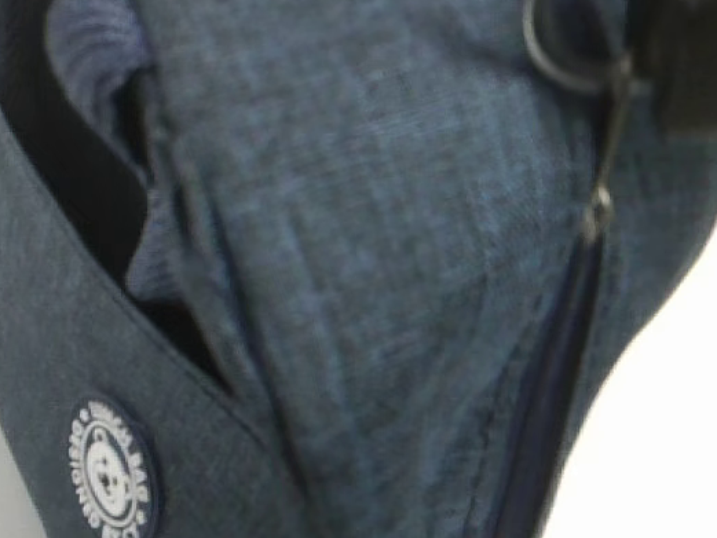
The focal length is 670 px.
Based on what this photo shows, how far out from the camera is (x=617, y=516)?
0.284 m

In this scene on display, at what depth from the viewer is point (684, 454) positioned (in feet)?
1.044

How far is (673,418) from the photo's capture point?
0.334 meters

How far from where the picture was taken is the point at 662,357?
0.364m

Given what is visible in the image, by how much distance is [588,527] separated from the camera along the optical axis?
0.907 ft

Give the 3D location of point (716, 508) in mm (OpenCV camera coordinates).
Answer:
(157, 105, 300)

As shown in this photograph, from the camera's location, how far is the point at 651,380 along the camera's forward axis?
13.75 inches

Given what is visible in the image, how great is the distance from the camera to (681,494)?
0.301m

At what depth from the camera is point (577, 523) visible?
10.88 inches

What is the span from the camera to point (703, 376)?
14.24 inches
